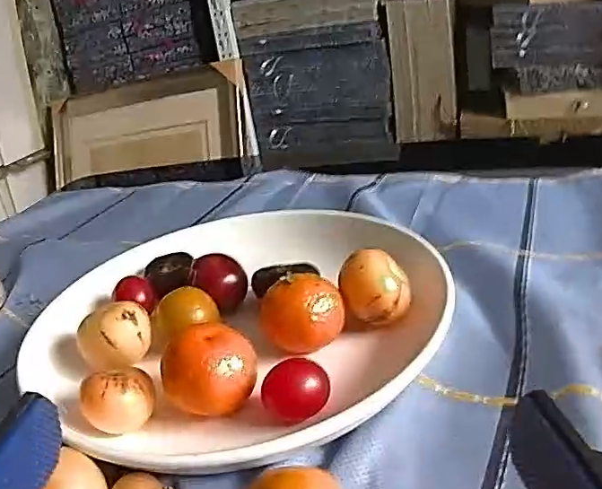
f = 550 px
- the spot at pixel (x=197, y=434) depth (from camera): 0.26 meters
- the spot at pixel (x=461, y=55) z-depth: 1.36 meters
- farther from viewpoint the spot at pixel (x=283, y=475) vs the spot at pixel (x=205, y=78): The spot at pixel (x=205, y=78)
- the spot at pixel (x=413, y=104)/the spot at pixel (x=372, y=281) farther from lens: The spot at pixel (x=413, y=104)
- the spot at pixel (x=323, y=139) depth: 1.49 meters
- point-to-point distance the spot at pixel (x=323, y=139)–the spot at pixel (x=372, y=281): 1.23 meters
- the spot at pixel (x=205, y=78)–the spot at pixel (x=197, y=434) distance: 1.29 meters
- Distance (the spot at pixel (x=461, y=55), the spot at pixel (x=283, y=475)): 1.38 meters
